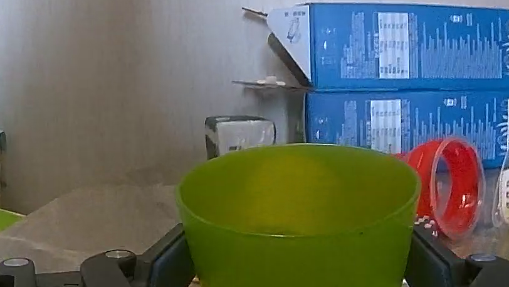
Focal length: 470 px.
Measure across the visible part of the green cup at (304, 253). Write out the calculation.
Real size ≈ 5.5 cm
Endpoints: (191, 253), (407, 253)
Size in the image = 407 − 191 = 216 px
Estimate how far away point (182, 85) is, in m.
0.805
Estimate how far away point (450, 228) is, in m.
0.321
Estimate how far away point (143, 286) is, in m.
0.097
